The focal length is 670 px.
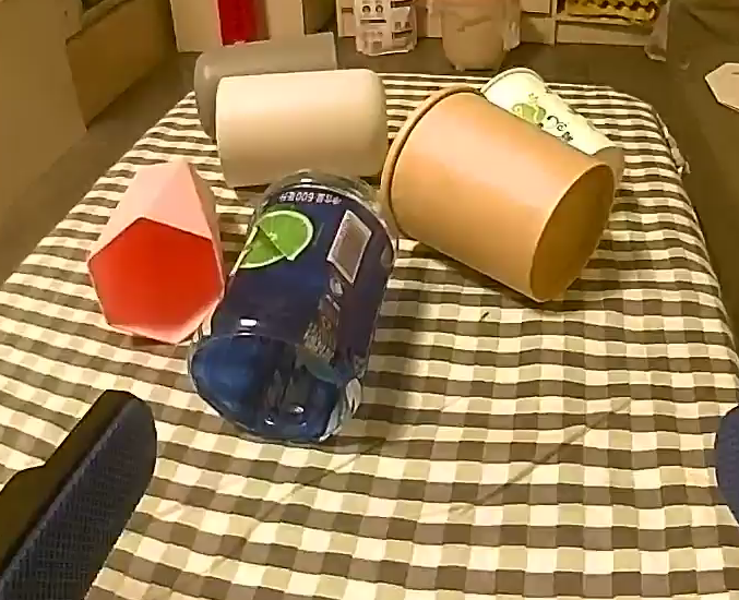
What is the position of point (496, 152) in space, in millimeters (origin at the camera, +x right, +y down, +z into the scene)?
(57, -67, 297)

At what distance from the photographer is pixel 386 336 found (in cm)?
31.5

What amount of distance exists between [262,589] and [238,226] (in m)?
0.230

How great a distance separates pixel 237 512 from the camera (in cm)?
24.5

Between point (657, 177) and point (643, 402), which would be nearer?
point (643, 402)

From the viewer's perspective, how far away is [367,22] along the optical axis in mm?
1910

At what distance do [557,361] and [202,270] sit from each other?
0.165 m

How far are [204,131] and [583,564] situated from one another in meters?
0.392

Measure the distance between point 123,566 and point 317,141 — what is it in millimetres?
261

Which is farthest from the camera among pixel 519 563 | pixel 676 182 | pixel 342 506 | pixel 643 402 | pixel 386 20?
pixel 386 20

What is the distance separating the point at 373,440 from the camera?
269mm

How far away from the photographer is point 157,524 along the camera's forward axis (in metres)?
0.242

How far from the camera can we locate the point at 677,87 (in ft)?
3.352

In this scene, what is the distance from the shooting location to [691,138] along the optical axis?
92.7 centimetres

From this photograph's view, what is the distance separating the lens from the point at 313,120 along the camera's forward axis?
385 mm

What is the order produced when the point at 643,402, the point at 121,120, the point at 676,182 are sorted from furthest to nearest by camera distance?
1. the point at 121,120
2. the point at 676,182
3. the point at 643,402

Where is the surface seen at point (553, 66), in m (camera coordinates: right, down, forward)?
(0.529, -0.670, 1.807)

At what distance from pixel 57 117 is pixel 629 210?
60.95 inches

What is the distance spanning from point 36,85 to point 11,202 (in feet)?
0.953

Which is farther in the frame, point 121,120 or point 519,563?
point 121,120

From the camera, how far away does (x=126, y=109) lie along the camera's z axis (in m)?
1.764

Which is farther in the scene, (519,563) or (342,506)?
(342,506)

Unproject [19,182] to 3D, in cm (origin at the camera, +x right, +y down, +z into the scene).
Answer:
(-83.5, -24.7, 142.5)
